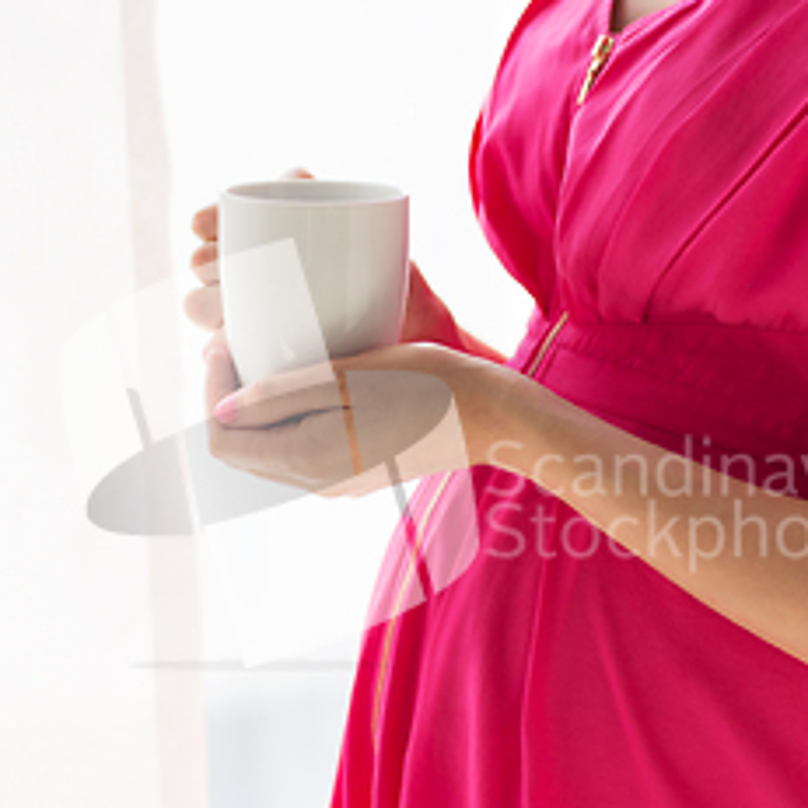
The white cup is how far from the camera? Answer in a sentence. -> The camera is separated from the white cup by 0.88 m.
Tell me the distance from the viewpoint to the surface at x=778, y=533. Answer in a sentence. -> Looking through the camera, the surface at x=778, y=533 is about 0.88 m away.
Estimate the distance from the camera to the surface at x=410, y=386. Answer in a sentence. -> From where the picture was taken, the surface at x=410, y=386 is about 0.90 m away.
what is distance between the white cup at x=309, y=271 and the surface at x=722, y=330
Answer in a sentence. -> The 3D distance between the white cup at x=309, y=271 and the surface at x=722, y=330 comes to 0.20 m.
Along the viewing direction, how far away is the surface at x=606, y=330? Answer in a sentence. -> In camera coordinates, the surface at x=606, y=330 has a depth of 0.99 m.
